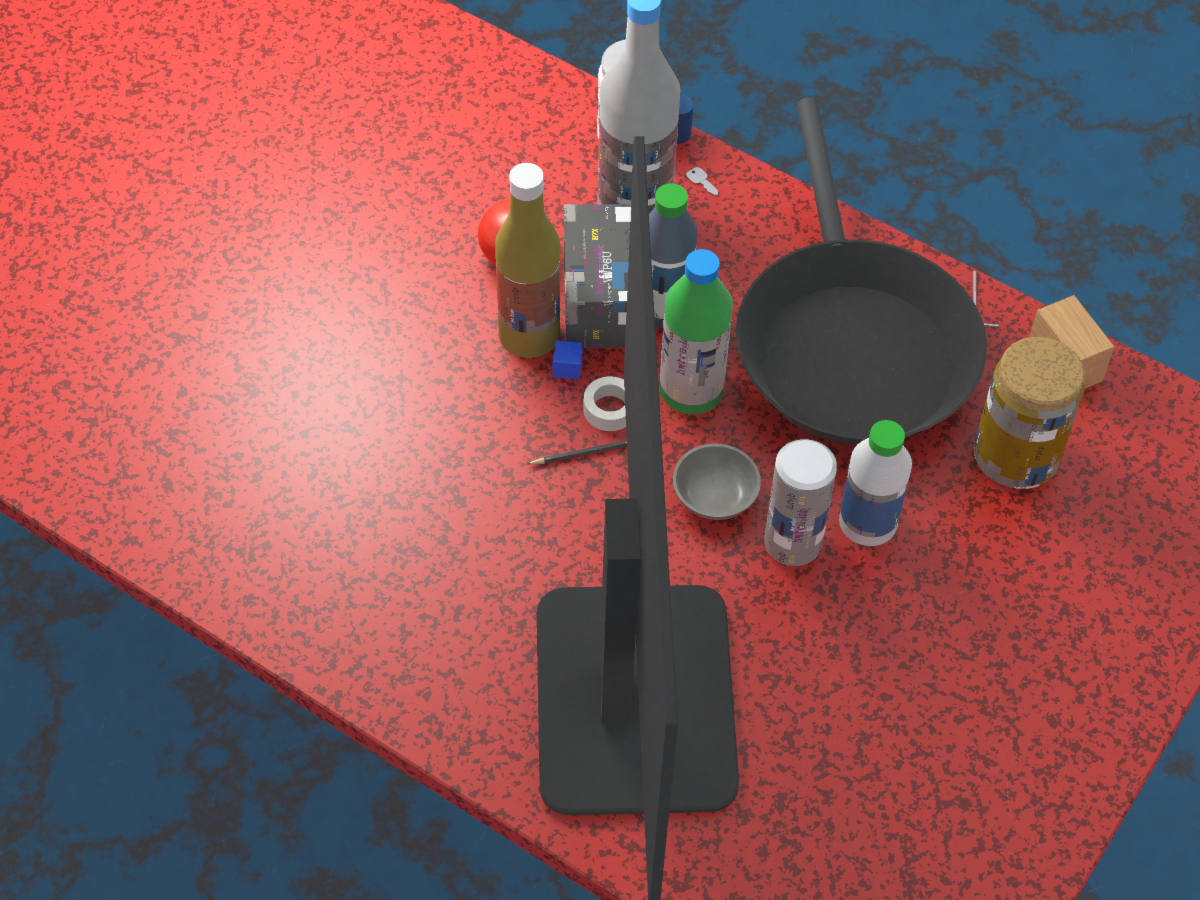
So how far away from us is the can at pixel (799, 502) in this picture? A rough figure will do.
Around 1.9 m

From where this photo was taken, how far away is the pan at pixel (857, 327)? A rough figure will do.
Around 2.1 m

How far away from the viewer does pixel (538, 218) sit? A rough figure will do.
Around 2.0 m

From this vantage point, how far off is the block at pixel (1077, 335)? A rough figure will do.
Around 2.1 m

What is the Euclidean distance between pixel (987, 513) and the can at pixel (799, 502)? A rough figure will do.
Around 0.2 m

What is the depth value of pixel (987, 513)? A rough figure will do.
Around 2.0 m

